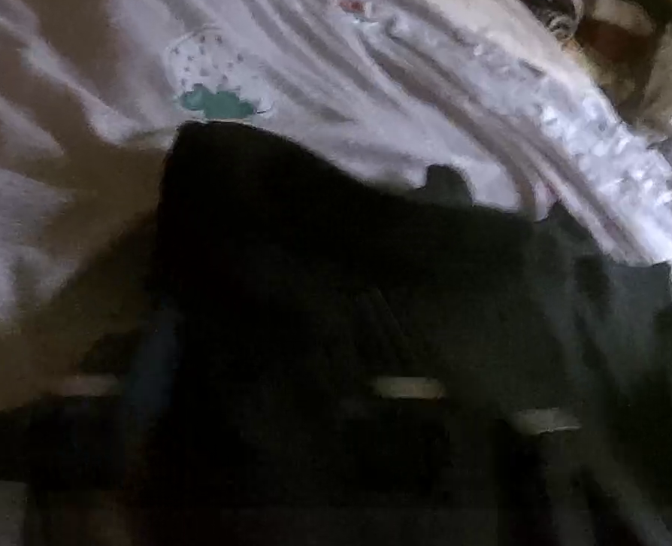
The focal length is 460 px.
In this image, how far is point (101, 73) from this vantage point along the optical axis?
170 millimetres

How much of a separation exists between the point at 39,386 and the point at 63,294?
1.12 inches

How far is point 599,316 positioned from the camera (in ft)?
0.693

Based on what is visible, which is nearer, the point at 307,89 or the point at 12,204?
the point at 12,204

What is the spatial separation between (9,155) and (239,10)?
18.7 cm

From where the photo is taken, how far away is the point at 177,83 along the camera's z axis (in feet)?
0.608

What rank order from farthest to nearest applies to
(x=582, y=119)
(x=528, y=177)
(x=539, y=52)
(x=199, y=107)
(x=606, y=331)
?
(x=539, y=52)
(x=582, y=119)
(x=528, y=177)
(x=606, y=331)
(x=199, y=107)

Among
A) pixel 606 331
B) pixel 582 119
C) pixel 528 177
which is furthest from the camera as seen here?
pixel 582 119

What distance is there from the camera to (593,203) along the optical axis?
1.311 feet

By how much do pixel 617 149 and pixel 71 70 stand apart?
2.287 feet

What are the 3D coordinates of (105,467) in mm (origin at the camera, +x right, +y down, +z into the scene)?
(-32, 30, 58)

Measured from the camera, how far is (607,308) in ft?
0.708

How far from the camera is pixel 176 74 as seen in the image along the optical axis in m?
0.187

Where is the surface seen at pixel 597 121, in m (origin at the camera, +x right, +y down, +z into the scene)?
(0.412, -0.204, 0.603)

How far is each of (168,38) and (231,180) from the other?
12.7cm

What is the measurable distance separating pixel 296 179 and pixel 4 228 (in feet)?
0.298

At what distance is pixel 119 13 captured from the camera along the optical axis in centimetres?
18.5

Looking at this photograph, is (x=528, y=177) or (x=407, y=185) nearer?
(x=407, y=185)

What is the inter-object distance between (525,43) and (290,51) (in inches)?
30.04

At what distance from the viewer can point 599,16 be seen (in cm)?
136.4

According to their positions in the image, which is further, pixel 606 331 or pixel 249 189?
pixel 606 331

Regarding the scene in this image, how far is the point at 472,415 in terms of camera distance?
0.254ft

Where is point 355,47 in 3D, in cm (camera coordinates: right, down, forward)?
(1.9, -16.4, 31.5)
